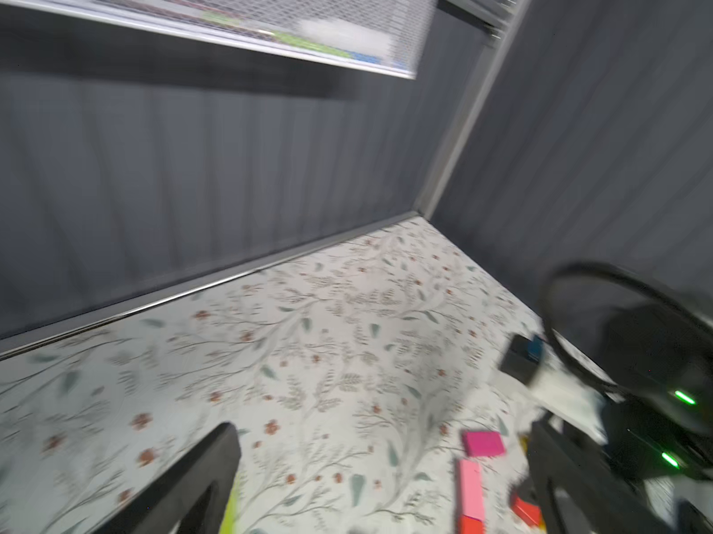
Relative to the camera, the surface at [159, 280] sits at a depth of 50.1 cm.
Going straight from the surface at [574, 399] to the surface at [163, 426] covers 42.7 cm.
The depth of the surface at [497, 296] exceeds that of the surface at [574, 399] by 45.3 cm.
The depth of the surface at [583, 26] is 52.7 cm.
The picture puts the surface at [602, 227] at a depth of 58.7 cm.
Of the surface at [277, 184] and the surface at [163, 426], the more remote from the camera is the surface at [277, 184].
A straight line from the surface at [159, 280] to the surface at [583, 26] would be 86.1 cm long.
